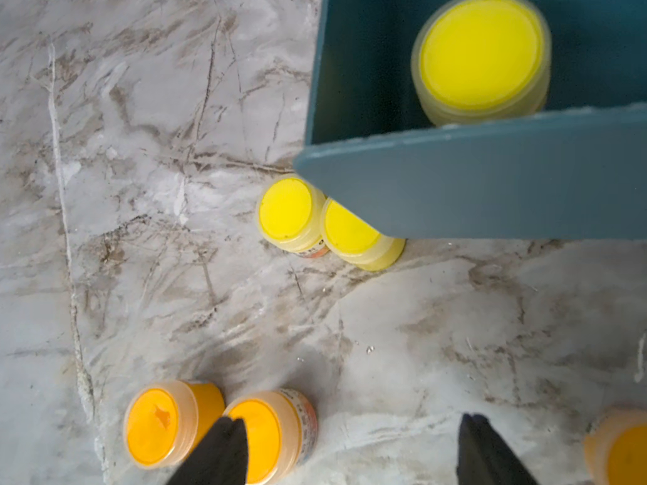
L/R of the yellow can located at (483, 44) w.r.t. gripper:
right
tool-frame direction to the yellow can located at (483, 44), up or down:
up
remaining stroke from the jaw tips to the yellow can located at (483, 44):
4.8 centimeters
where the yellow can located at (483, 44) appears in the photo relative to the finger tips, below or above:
above
